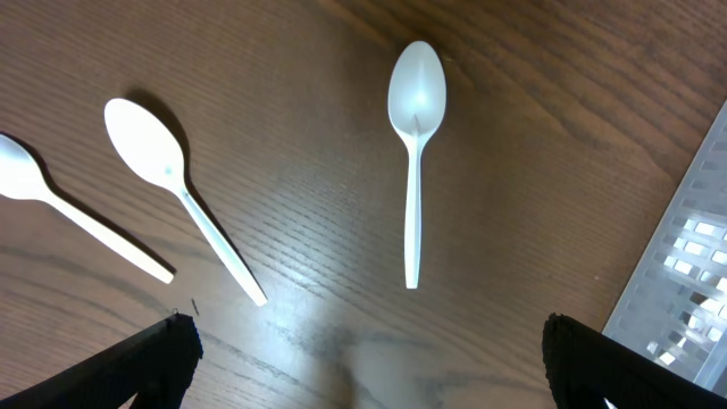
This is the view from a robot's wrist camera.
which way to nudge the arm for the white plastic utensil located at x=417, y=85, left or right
Right, I think.
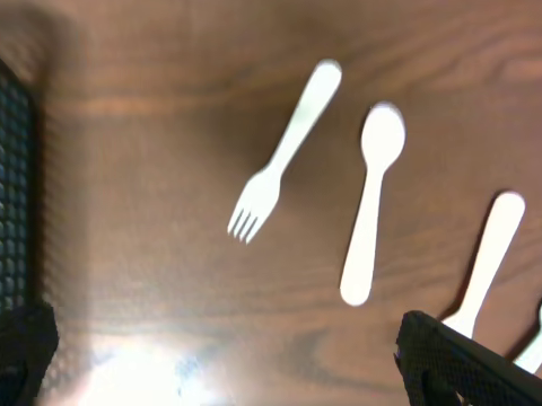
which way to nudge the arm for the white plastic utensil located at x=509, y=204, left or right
Right, I think.
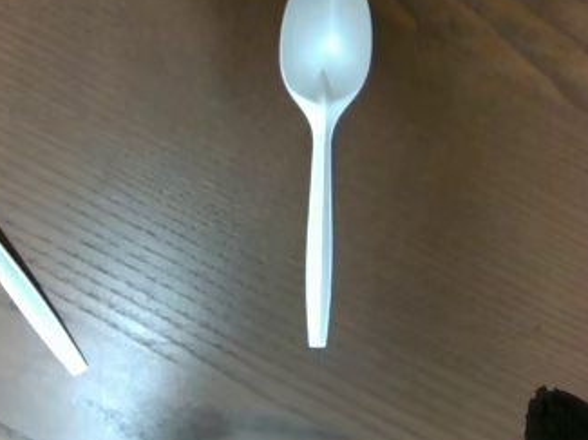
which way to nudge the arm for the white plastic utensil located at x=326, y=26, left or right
Right, I think.
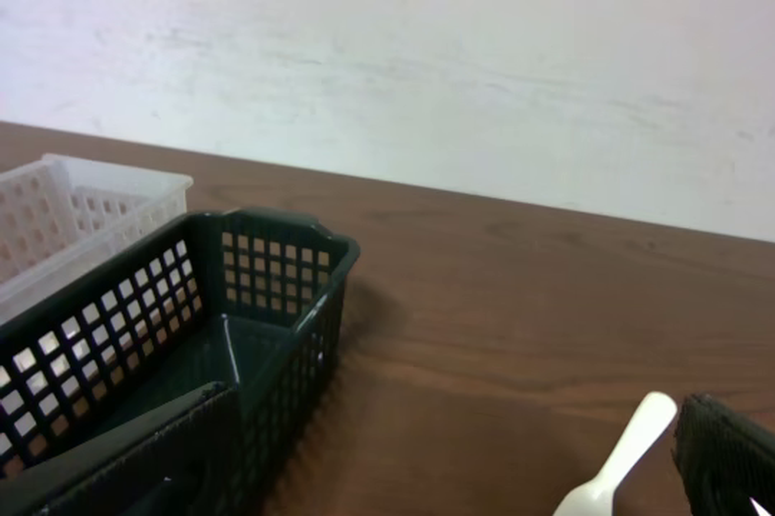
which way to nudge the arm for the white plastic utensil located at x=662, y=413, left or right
Right, I think.
